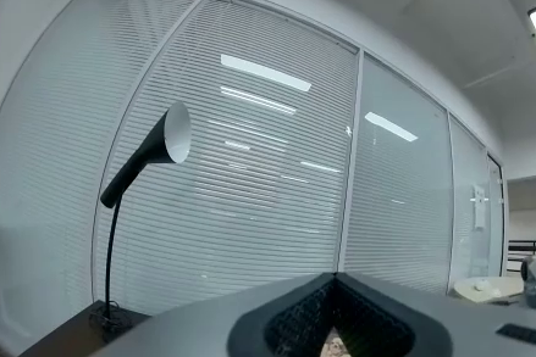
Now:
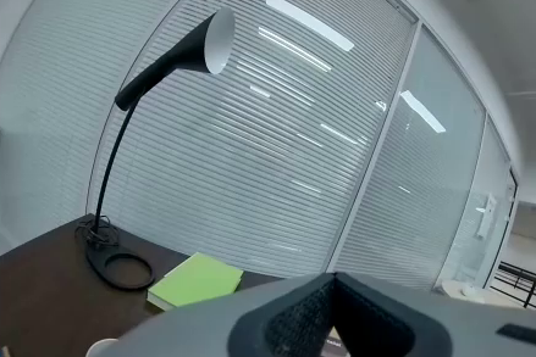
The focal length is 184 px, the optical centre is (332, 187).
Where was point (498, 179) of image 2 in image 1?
[479, 167]
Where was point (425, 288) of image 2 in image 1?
[441, 293]
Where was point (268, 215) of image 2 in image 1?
[265, 259]
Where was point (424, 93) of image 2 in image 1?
[384, 110]
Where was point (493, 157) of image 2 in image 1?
[471, 147]
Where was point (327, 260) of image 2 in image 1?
hidden
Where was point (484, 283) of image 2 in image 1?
[499, 270]
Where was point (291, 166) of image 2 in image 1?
[276, 209]
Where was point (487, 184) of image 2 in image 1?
[469, 175]
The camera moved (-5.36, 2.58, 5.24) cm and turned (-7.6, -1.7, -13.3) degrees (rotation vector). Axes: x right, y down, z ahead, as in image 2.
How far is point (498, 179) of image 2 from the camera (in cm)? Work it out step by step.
In image 1: (479, 167)
Lens distortion: too large to triangulate
Depth by eye ≈ 175.4 cm
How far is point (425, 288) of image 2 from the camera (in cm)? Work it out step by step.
In image 1: (441, 293)
Lens distortion: too large to triangulate
Depth by eye ≈ 130.2 cm
